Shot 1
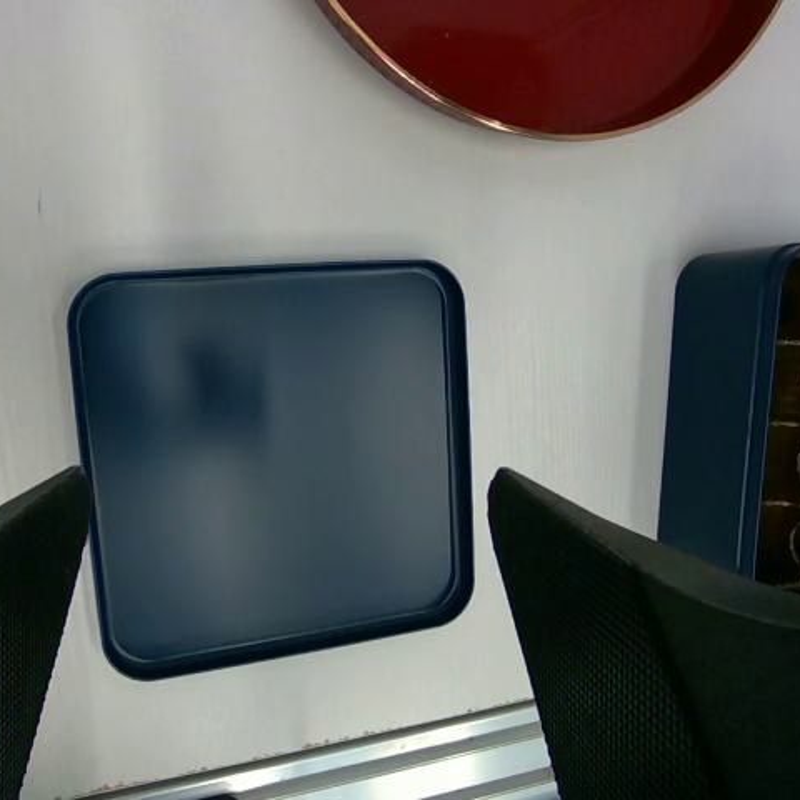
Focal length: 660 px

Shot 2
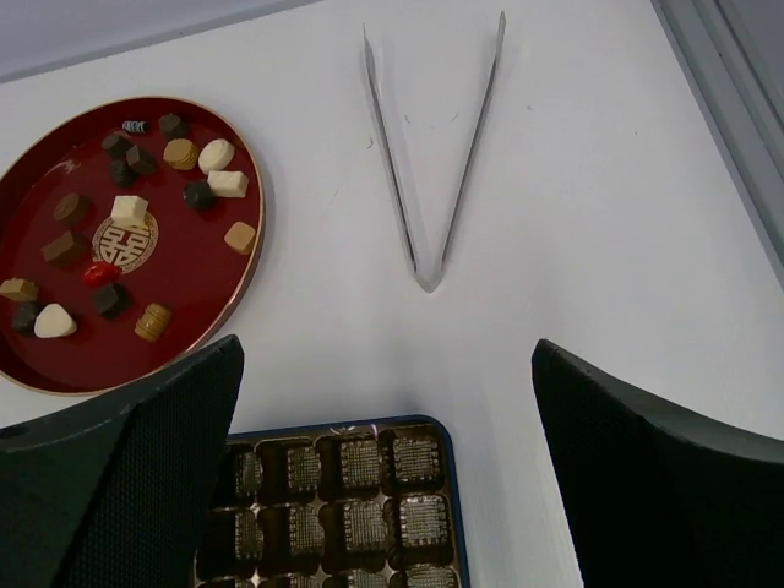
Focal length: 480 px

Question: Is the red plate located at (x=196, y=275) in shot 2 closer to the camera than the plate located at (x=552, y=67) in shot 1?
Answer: no

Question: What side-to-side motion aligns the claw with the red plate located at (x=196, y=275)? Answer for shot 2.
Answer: left: 17.7 cm

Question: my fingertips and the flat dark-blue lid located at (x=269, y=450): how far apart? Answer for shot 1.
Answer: approximately 16.3 cm

